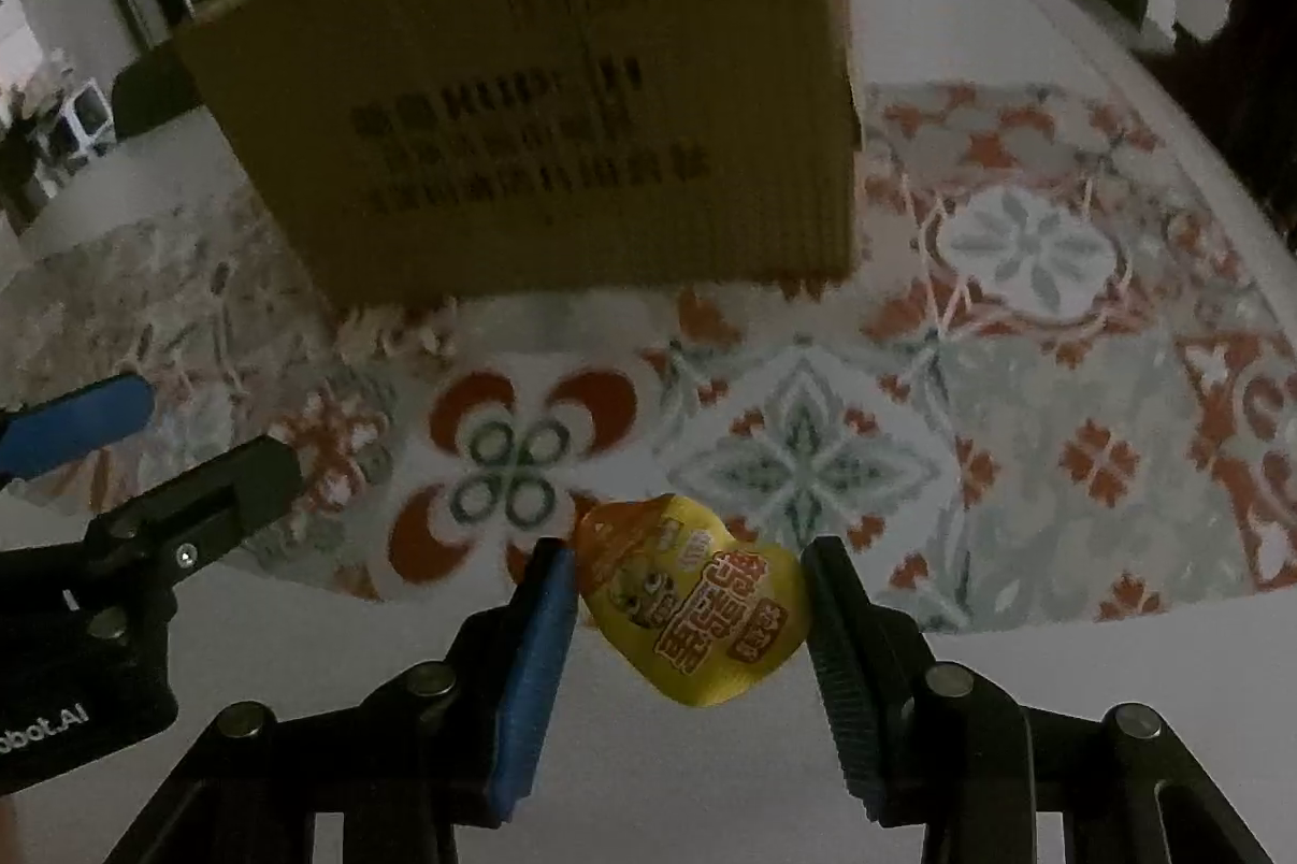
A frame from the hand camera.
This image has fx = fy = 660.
If only a small patch of counter is free, is the brown cardboard box at <579, 65> the better one to put there rather than the yellow snack pouch?
No.
Is the arm less likely to bump nearby things while moving the brown cardboard box at <579, 65> than while moving the yellow snack pouch?
No.
